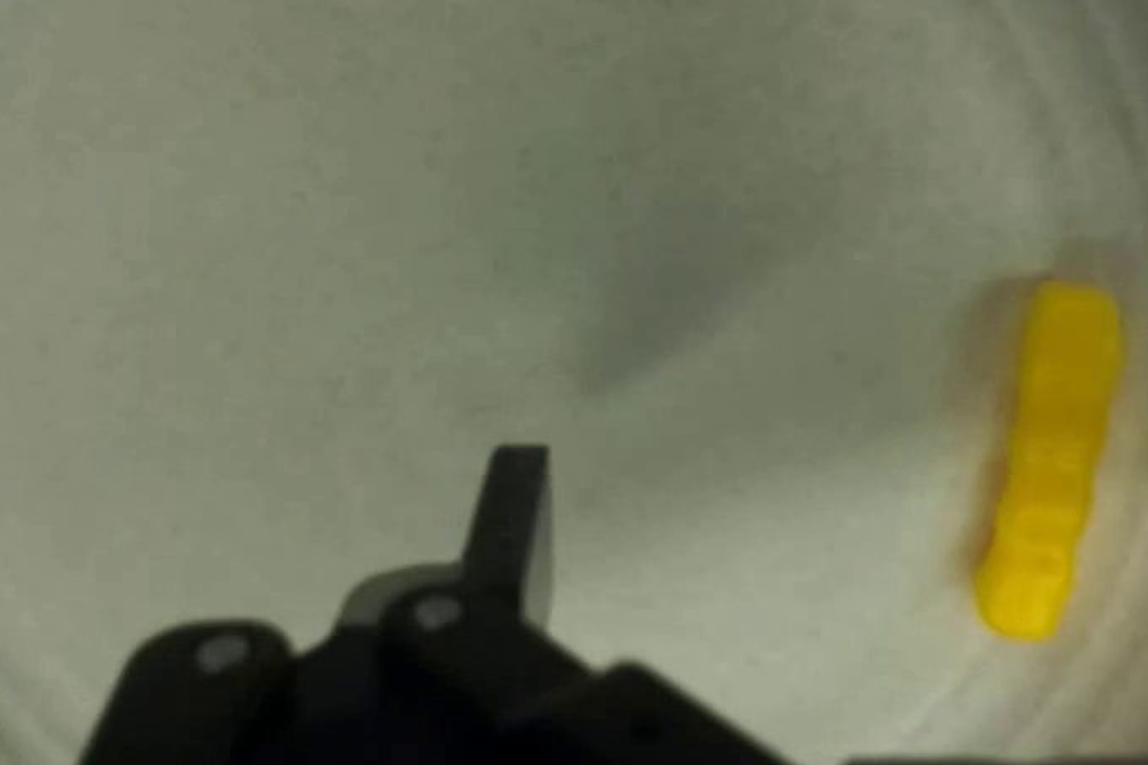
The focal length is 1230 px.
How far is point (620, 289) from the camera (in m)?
0.19
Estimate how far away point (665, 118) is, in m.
0.18
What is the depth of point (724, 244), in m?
0.19
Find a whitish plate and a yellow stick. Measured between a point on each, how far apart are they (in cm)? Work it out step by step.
Whitish plate: at (230, 145), depth: about 19.0 cm
Yellow stick: at (1051, 463), depth: about 17.8 cm
Offset in the image plane: about 13.1 cm
Depth offset = 19.0 - 17.8 = 1.2 cm
Straight-line distance = sqrt(offset in the image plane^2 + depth offset^2) = sqrt(13.1^2 + 1.2^2) = 13.2 cm
